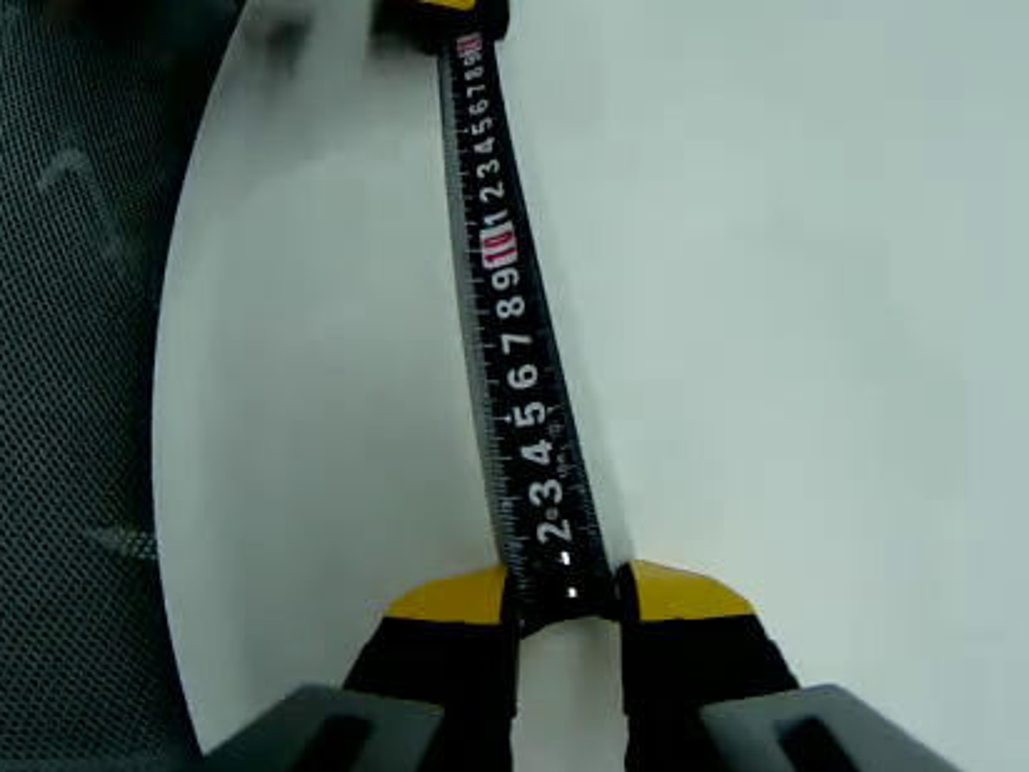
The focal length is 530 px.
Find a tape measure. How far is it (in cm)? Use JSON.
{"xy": [540, 493], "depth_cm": 12.0}
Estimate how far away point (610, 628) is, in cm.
12.0
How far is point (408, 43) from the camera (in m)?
0.21
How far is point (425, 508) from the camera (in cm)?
13.8
